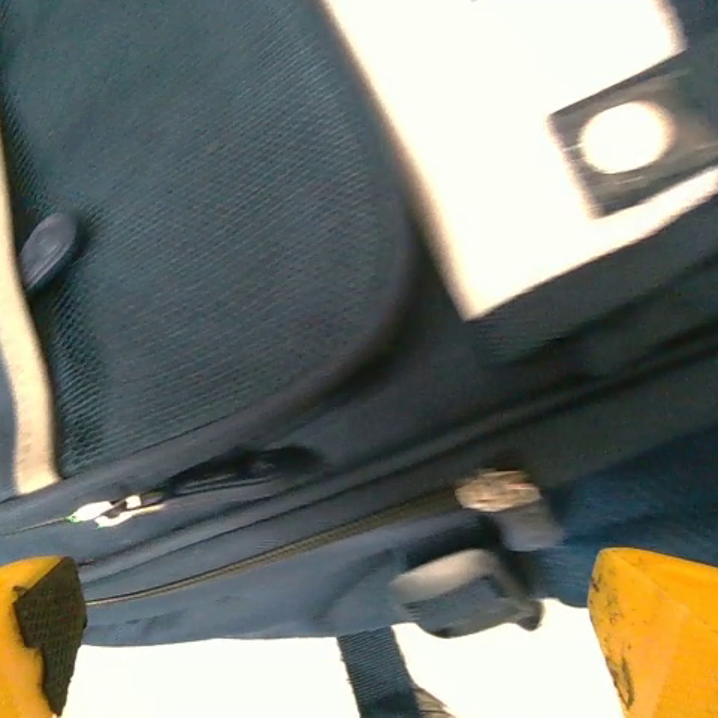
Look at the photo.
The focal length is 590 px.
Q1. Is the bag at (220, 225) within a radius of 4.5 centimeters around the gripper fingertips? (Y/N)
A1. N

